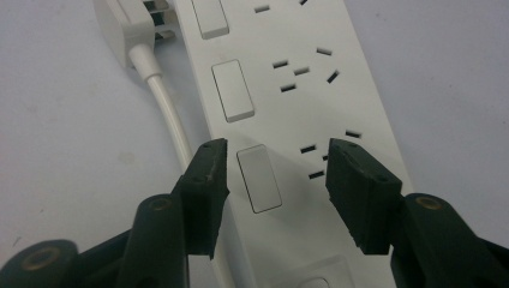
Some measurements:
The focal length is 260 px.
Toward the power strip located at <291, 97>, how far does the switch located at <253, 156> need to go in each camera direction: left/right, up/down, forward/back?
2 centimetres to the right; 3 centimetres up; 1 centimetre forward

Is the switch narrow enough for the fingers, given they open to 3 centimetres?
yes

